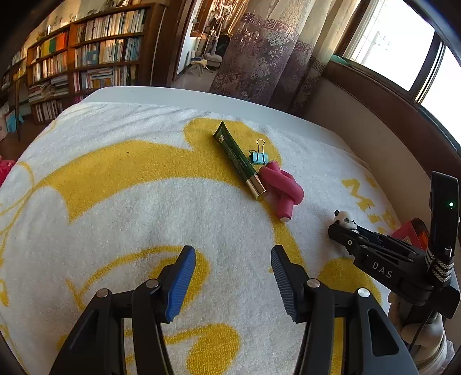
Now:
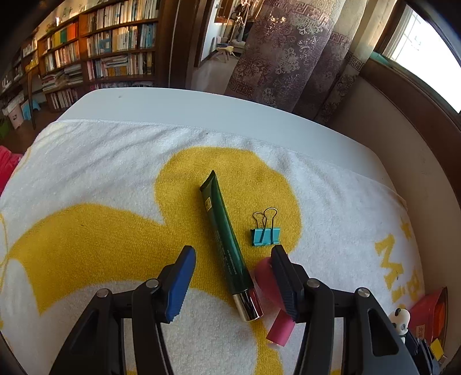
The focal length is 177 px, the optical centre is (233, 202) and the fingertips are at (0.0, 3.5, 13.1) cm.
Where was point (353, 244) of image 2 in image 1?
[322, 175]
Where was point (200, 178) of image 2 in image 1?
[211, 131]
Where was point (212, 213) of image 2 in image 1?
[224, 142]
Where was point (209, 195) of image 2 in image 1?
[222, 134]
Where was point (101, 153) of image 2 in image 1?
[134, 119]
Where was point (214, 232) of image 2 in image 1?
[227, 151]
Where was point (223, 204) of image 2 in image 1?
[231, 136]
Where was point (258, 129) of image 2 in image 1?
[244, 113]
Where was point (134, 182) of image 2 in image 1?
[167, 131]
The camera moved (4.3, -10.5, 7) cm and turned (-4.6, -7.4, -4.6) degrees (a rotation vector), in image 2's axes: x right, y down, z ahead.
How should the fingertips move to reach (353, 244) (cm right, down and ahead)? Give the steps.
Same point in image 1: (322, 175)
Lens distortion: too large to triangulate
Depth ≈ 17.7 cm
Right of the camera ≈ 14.7 cm
Down from the camera ≈ 5.1 cm
From the fingertips = (right, down, depth) − fingertips = (14.7, 5.1, 17.7) − (0.0, 3.5, 13.1) = (14.7, 1.6, 4.6) cm
Would closing now pinch that exact spot? no
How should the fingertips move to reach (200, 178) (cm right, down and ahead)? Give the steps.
Same point in image 1: (211, 131)
Lens distortion: too large to triangulate
Depth ≈ 17.8 cm
Right of the camera = (x − centre x) × depth ÷ focal length = (200 − 233) × 17.8 ÷ 177 = -3.3 cm
Down from the camera = (y − centre y) × depth ÷ focal length = (178 − 202) × 17.8 ÷ 177 = -2.4 cm
From the fingertips = (right, down, depth) − fingertips = (-3.3, -2.4, 17.8) − (0.0, 3.5, 13.1) = (-3.3, -5.9, 4.7) cm
Would closing now pinch that exact spot? no
